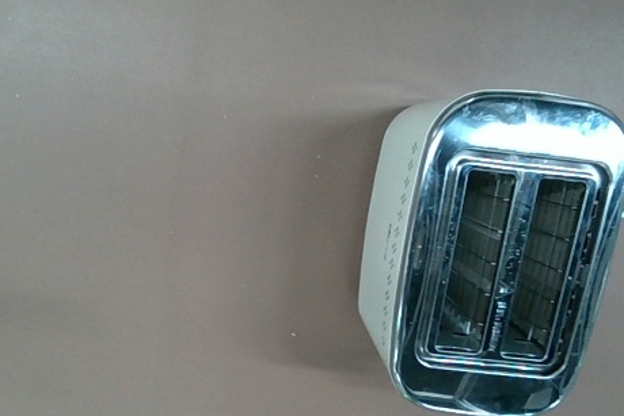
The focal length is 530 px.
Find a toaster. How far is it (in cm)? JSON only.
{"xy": [499, 191], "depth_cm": 39.8}
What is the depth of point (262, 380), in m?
0.601
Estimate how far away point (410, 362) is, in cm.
40.3
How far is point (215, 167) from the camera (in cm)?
54.9
